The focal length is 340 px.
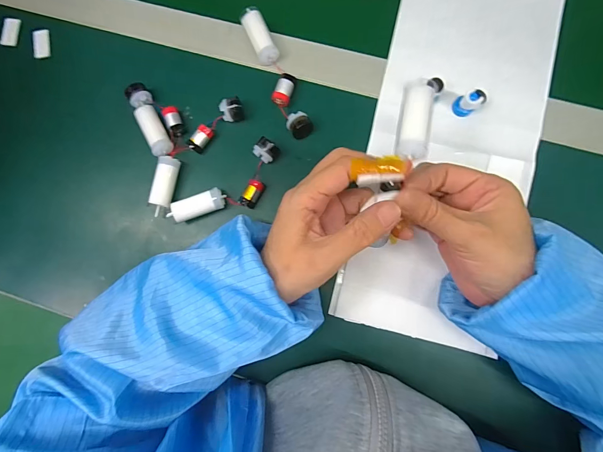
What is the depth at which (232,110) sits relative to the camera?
0.326 metres

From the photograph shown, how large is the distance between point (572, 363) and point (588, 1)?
0.703m

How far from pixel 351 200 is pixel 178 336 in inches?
6.63

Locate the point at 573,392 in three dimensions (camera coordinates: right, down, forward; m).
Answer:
(0.183, 0.112, 0.244)

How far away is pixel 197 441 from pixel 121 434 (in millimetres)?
58

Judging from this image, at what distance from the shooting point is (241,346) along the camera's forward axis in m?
0.244

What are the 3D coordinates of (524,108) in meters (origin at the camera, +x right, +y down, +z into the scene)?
(0.208, -0.111, 0.336)

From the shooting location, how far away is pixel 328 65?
13.70 inches

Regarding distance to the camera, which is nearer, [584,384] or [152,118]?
[584,384]

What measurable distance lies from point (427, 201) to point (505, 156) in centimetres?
14.6

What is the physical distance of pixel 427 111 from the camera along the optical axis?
0.778ft

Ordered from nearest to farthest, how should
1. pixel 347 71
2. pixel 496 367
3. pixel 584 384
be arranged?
pixel 584 384, pixel 496 367, pixel 347 71

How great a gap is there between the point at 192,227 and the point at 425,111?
23.3cm

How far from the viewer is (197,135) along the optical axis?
32.2 cm

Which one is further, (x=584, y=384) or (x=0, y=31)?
(x=0, y=31)

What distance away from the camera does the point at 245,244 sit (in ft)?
0.776

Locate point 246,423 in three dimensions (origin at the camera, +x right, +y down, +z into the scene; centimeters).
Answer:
(-4.3, 14.9, 25.3)

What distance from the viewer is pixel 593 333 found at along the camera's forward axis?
225 mm

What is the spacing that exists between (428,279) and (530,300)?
10.0 centimetres

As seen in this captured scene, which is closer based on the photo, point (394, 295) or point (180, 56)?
point (394, 295)

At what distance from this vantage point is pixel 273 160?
1.088ft

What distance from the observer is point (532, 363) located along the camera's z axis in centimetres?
25.8

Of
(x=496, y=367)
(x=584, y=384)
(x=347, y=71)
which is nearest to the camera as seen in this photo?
(x=584, y=384)
